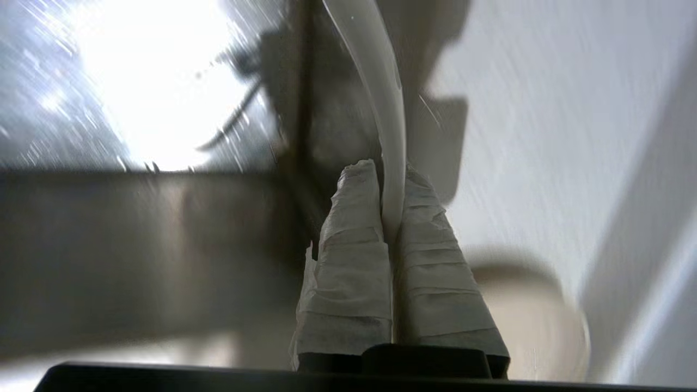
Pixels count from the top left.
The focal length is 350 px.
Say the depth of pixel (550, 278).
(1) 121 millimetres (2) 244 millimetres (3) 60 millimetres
2
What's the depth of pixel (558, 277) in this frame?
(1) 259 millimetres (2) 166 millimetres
1
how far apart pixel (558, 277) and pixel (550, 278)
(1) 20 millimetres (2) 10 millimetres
1
